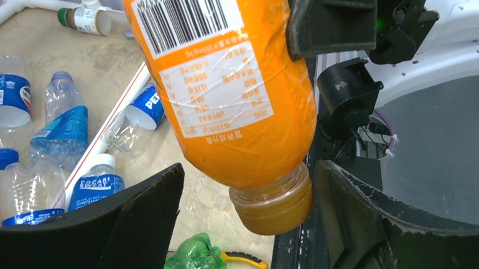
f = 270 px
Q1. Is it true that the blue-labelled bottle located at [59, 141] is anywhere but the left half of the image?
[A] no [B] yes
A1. [A]

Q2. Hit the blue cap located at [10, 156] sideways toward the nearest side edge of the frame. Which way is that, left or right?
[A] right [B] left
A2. [B]

